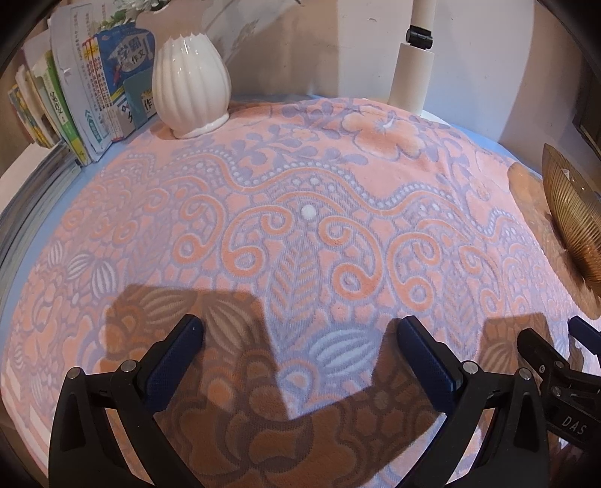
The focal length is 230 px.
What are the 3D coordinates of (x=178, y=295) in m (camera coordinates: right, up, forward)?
(-0.065, -0.025, 0.113)

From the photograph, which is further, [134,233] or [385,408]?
[134,233]

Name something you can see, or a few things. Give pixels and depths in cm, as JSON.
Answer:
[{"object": "white ribbed vase", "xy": [189, 85], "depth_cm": 16.6}]

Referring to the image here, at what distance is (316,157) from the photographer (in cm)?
18.6

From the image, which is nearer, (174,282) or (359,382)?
(359,382)

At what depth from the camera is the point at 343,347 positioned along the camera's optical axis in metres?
0.101

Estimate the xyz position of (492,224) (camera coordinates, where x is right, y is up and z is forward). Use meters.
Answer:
(0.170, 0.023, 0.148)

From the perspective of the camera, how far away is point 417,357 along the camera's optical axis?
81mm

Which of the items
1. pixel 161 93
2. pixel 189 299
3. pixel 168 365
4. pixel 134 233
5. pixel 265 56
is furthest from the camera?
pixel 265 56

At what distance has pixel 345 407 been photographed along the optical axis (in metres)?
0.084

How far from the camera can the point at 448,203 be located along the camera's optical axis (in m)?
0.159

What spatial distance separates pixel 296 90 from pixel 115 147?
1.042 feet

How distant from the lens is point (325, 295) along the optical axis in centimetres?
11.6

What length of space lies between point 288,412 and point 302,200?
0.418 feet

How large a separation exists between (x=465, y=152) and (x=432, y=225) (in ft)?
0.455

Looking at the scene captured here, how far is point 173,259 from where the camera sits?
126 mm

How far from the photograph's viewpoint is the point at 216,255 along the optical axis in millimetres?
128

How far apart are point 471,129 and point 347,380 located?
0.462 metres
